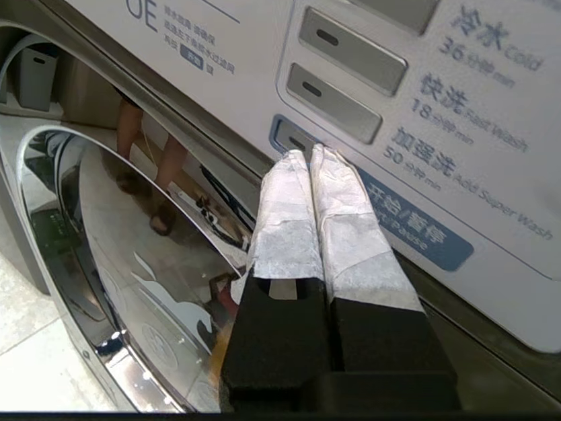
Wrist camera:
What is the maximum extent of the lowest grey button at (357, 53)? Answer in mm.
30 millimetres
